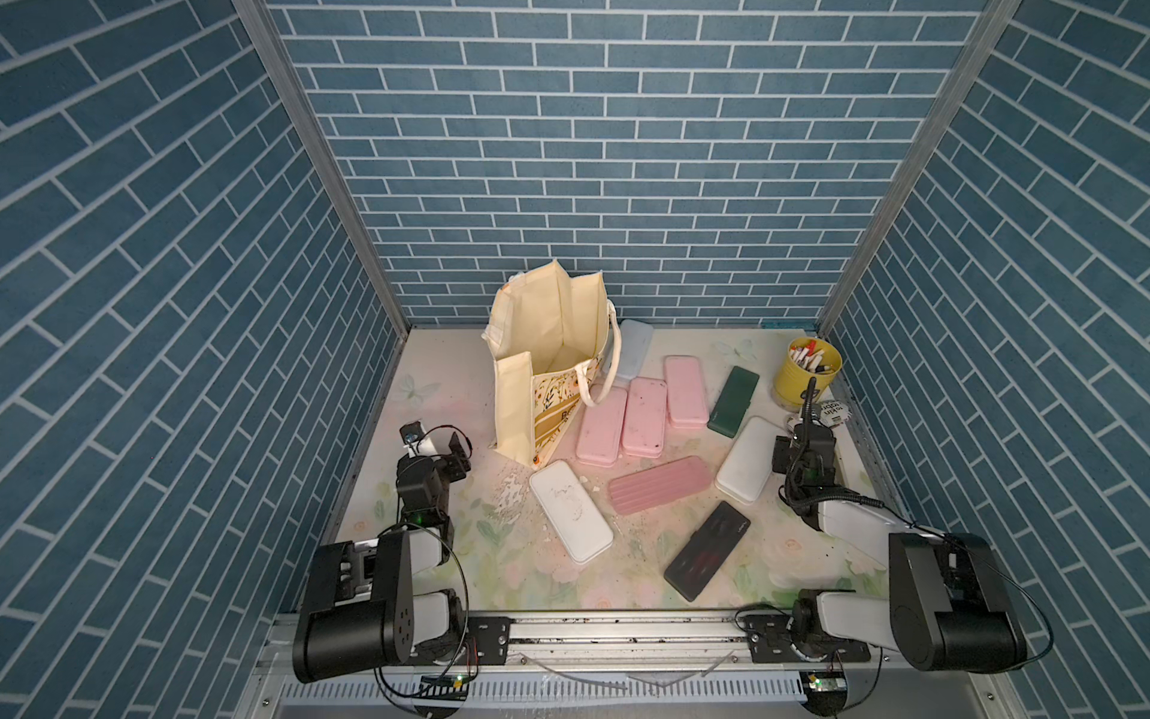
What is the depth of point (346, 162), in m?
0.91
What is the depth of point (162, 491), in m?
0.57
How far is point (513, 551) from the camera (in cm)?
85.1
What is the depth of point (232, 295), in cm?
69.4
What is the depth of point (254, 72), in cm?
74.9
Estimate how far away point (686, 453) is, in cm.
98.5
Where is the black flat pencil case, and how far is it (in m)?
(708, 546), 0.840 m
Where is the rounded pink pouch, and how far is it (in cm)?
(645, 488), 92.5 cm
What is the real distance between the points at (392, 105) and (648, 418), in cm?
81.5
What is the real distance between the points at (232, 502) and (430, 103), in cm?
76.0
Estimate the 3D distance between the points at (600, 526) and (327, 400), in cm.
62.6
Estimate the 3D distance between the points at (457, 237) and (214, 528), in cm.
71.5
